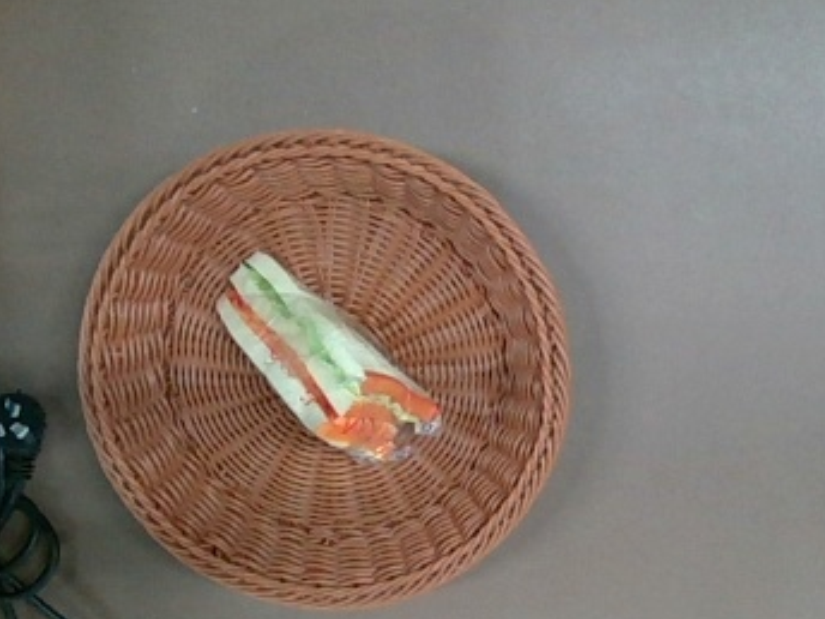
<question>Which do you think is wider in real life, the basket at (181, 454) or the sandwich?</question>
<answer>The basket</answer>
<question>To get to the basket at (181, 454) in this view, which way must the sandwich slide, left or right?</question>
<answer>Left</answer>
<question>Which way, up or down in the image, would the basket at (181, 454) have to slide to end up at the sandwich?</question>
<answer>Up</answer>
